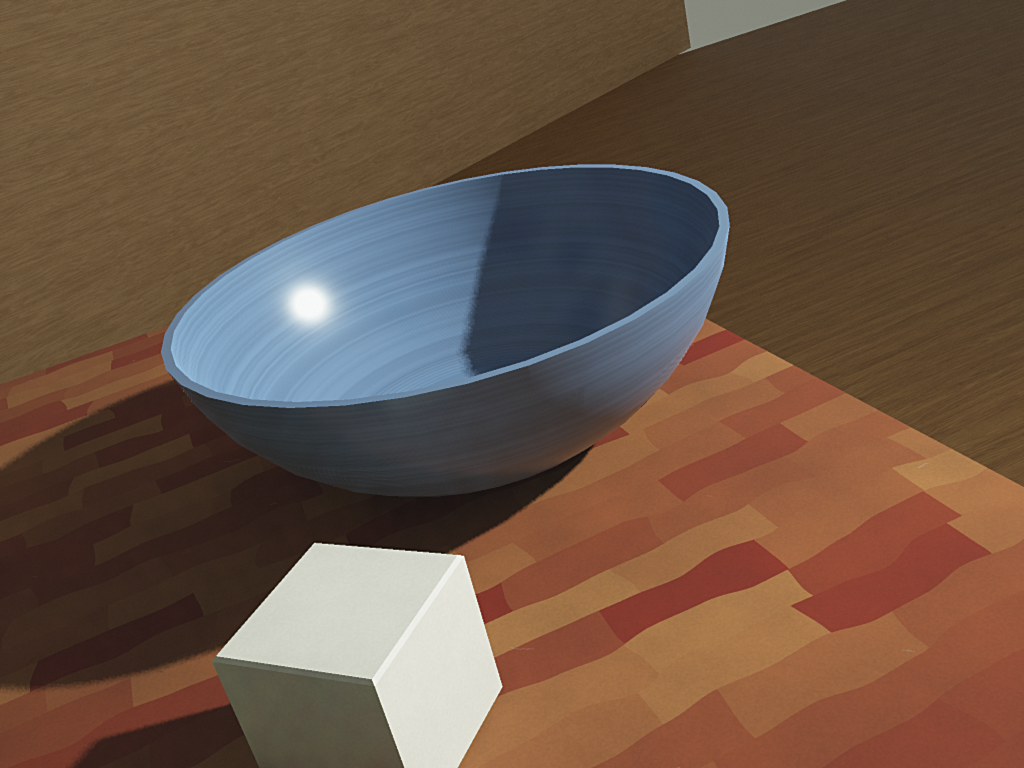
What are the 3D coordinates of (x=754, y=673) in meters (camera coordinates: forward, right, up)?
(0.243, 0.054, -0.065)

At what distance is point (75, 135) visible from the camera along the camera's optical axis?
3.030 metres

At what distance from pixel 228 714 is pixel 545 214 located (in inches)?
8.90

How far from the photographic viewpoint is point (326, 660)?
215 mm

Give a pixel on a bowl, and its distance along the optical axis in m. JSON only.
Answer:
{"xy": [455, 320], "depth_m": 0.422}

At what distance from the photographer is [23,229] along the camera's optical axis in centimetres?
295.9

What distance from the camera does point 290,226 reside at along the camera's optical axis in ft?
11.895

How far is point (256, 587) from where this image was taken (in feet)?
1.037

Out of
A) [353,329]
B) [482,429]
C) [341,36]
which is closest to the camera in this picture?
[482,429]

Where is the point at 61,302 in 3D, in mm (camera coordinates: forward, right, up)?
(3069, -1279, 231)

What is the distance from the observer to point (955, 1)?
4.889 meters

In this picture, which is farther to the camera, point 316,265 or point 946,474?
point 316,265

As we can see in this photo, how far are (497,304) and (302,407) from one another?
0.159 metres

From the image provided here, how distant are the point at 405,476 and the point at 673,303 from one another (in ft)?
0.281

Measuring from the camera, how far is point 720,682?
0.242m

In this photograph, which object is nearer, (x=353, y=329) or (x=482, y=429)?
(x=482, y=429)

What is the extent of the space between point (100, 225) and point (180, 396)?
2905 mm

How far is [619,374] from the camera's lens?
0.285 meters
